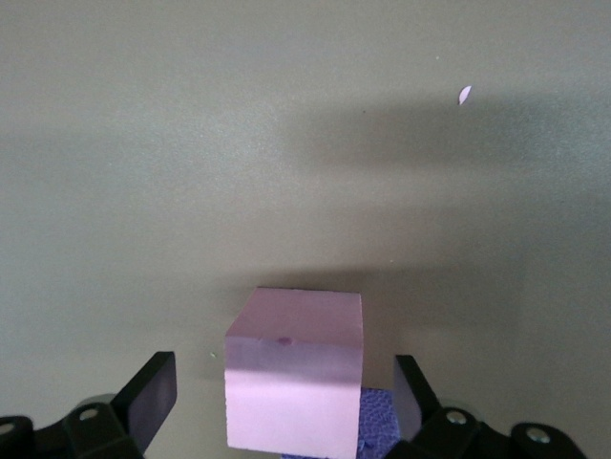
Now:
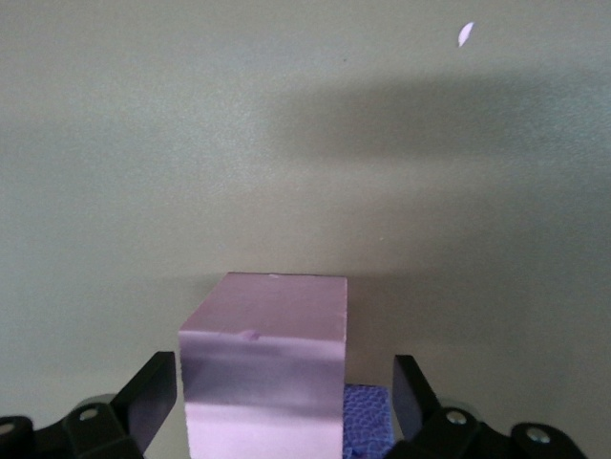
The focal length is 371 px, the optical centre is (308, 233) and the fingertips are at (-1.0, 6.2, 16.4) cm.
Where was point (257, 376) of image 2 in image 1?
[289, 376]
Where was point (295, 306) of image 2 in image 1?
[319, 317]
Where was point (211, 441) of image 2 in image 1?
[247, 431]
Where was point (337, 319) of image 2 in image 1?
[355, 330]
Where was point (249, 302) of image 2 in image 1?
[280, 313]
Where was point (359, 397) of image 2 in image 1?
[369, 398]
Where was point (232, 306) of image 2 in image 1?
[266, 316]
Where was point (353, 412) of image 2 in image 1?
[364, 411]
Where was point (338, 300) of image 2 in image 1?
[355, 313]
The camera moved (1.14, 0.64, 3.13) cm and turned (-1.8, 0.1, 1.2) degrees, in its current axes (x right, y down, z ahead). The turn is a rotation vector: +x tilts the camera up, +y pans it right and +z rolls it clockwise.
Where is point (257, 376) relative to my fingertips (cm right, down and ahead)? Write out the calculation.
In image 1: (289, 376)
Lens distortion: small
With the camera's turn undone = (289, 376) rotated by (1.8, -0.1, -1.2) degrees = (291, 363)
Disparity in x = 291 - 257 = 34 px
Pixels from centre = 291 - 308 = -17 px
Depth = (focal length * move right - pixels from centre * move ahead) / disparity = (371 * 1.14 - (-17) * 3.13) / 34 = (422.94 - (-53.21)) / 34 = 476.15 / 34 = 14.0 cm
Right of the camera = (x - centre x) * depth / focal length = (257 - 308) * 14.0 / 371 = -1.9 cm
Down from the camera = (y - centre y) * depth / focal length = (376 - 233) * 14.0 / 371 = 5.4 cm
From the fingertips = (right, down, depth) - fingertips = (-1.9, 5.4, 14.0) - (-1.0, 6.2, 16.4) = (-0.9, -0.8, -2.4) cm
Would the fingertips close on that exact spot? maybe
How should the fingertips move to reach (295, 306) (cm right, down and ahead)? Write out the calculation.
In image 1: (319, 317)
Lens distortion: small
With the camera's turn undone = (319, 317) rotated by (1.8, -0.1, -1.2) degrees = (320, 305)
Disparity in x = 320 - 295 = 25 px
Pixels from centre = 320 - 308 = 12 px
Depth = (focal length * move right - pixels from centre * move ahead) / disparity = (371 * 1.14 - 12 * 3.13) / 25 = (422.94 - 37.56) / 25 = 385.38 / 25 = 15.4 cm
Right of the camera = (x - centre x) * depth / focal length = (295 - 308) * 15.4 / 371 = -0.5 cm
Down from the camera = (y - centre y) * depth / focal length = (306 - 233) * 15.4 / 371 = 3.0 cm
From the fingertips = (right, down, depth) - fingertips = (-0.5, 3.0, 15.4) - (-1.0, 6.2, 16.4) = (0.5, -3.2, -1.0) cm
Would the fingertips close on that exact spot? no
